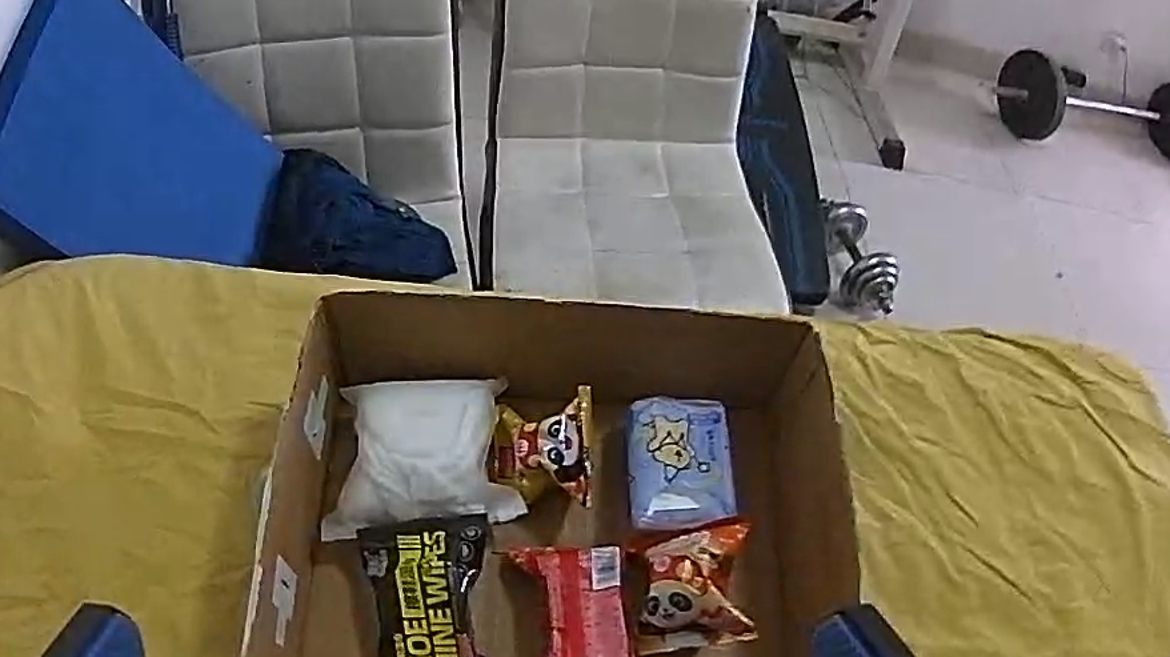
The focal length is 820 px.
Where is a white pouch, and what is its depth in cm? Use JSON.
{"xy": [416, 459], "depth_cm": 52.1}
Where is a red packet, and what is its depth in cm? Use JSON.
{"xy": [585, 621], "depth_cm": 49.2}
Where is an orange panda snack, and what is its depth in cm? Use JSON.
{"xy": [689, 588], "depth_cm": 47.3}
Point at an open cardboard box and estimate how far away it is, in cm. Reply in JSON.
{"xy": [837, 505], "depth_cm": 46.5}
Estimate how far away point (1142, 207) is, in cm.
195.2
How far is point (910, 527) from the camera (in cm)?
56.5
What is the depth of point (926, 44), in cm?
223.7
